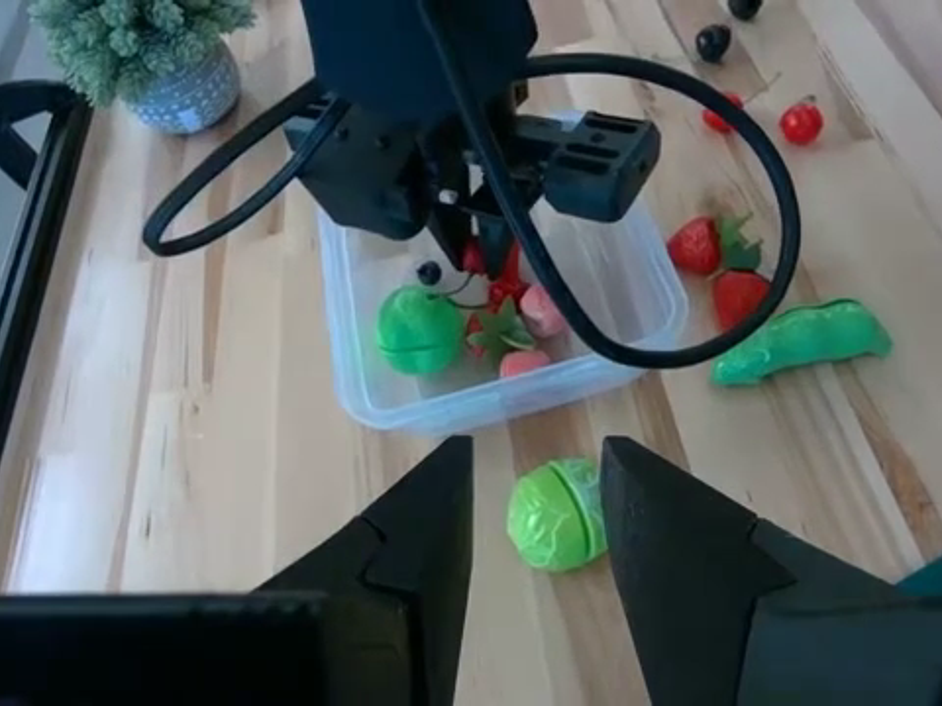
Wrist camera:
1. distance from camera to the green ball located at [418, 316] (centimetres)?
34.9
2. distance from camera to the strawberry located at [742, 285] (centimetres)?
34.3
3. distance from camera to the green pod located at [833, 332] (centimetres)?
32.1
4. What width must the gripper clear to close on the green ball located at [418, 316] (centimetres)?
4.7
